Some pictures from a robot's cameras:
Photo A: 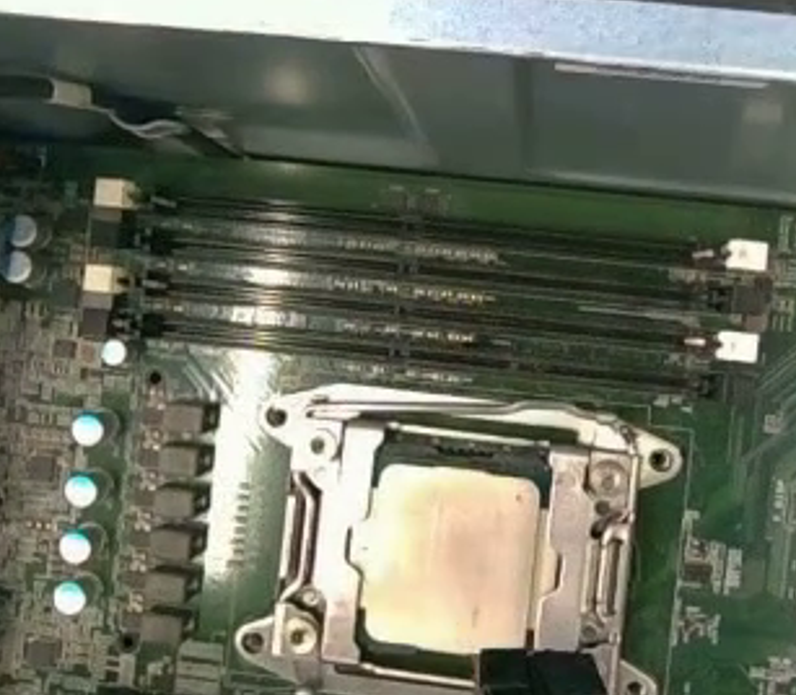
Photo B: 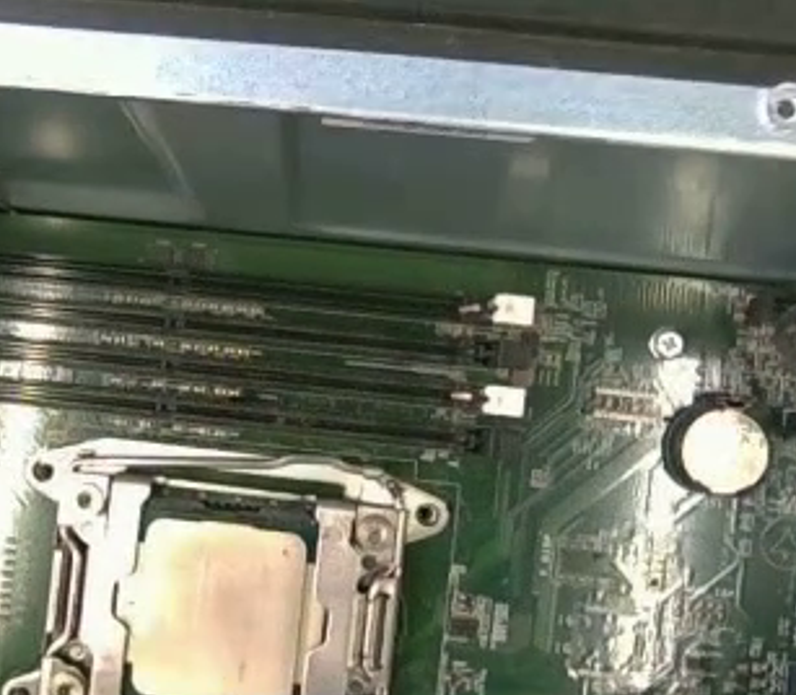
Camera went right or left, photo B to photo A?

left

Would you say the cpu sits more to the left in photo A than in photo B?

no

